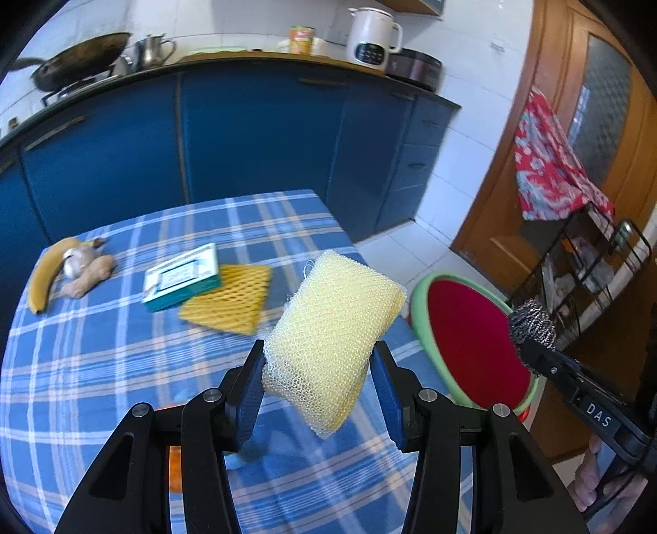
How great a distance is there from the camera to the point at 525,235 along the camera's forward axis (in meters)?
0.97

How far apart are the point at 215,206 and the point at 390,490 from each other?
423 millimetres

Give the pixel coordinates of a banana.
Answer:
[43,275]

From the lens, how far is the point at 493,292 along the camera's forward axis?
1.17m

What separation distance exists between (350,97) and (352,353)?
77.8 cm

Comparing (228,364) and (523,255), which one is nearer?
(228,364)

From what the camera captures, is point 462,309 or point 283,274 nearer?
point 283,274

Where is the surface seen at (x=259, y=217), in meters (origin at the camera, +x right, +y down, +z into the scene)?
(-0.094, -0.093, 0.358)

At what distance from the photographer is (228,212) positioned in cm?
35.7

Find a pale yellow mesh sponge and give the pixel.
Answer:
(335, 335)

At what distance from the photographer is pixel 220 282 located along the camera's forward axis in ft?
0.77

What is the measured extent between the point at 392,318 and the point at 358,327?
0.078 ft

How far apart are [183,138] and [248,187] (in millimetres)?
240

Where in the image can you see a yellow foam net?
(234, 298)

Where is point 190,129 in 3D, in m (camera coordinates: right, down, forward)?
(-0.287, -0.329, 0.424)

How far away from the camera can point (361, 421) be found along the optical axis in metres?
0.19

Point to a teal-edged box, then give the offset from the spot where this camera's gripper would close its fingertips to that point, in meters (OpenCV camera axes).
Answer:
(183, 277), offset (-0.138, -0.037, 0.095)

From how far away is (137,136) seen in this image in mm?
351

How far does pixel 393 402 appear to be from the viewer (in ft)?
0.25

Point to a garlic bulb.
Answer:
(76, 261)

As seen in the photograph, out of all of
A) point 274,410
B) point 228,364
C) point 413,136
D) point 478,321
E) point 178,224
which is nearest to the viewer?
point 274,410

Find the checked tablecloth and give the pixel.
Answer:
(103, 370)

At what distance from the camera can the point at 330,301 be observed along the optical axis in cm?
11.7
